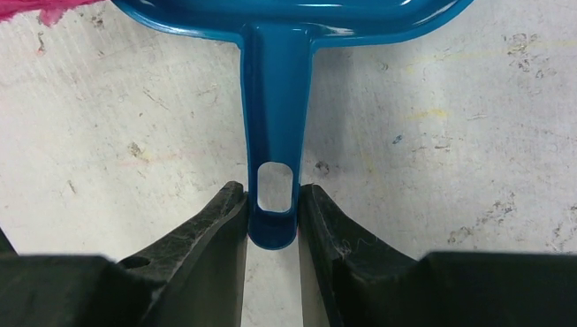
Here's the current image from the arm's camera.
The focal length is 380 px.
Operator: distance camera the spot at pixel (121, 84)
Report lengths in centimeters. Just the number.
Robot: 15.4
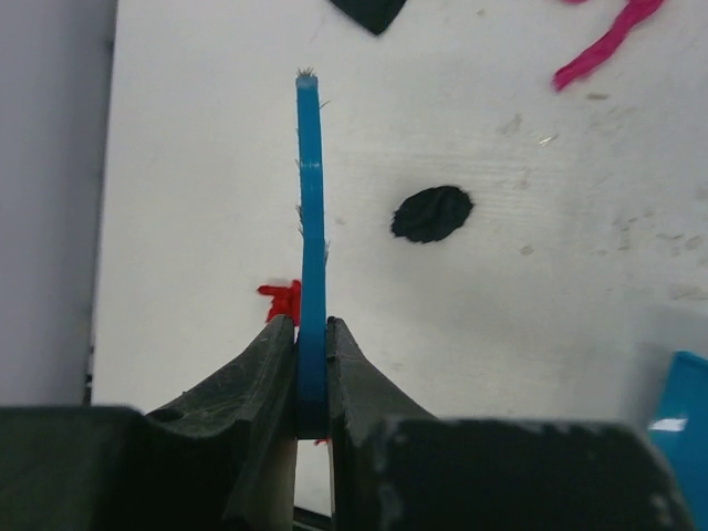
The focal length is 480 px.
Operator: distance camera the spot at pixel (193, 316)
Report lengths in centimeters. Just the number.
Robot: 41.6
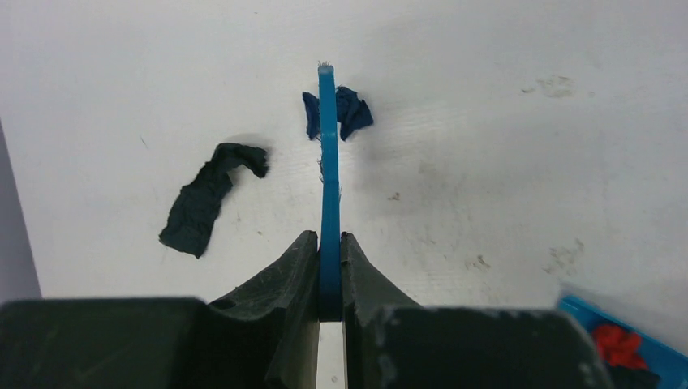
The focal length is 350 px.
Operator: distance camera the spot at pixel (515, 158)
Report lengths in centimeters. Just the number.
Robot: 29.6
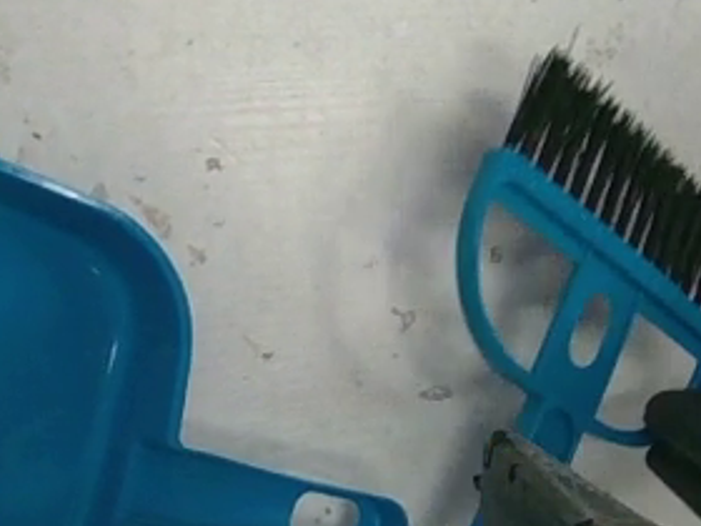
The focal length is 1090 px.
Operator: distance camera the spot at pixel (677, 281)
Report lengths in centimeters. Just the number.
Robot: 31.6
